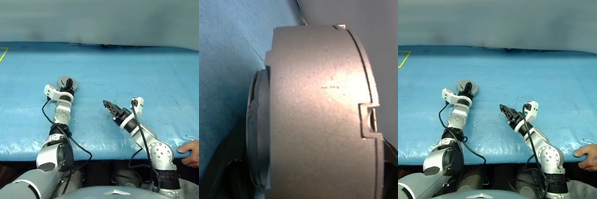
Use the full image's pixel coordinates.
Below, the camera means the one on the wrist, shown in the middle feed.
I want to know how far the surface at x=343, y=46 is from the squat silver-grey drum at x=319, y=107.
about 1.1 inches

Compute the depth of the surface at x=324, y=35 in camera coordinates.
about 2.7 inches

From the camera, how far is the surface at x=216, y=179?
about 2.3 inches

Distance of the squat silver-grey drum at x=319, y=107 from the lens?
about 2.2 inches

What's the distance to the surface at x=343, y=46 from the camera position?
about 2.6 inches

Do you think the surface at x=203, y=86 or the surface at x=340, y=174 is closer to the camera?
the surface at x=340, y=174

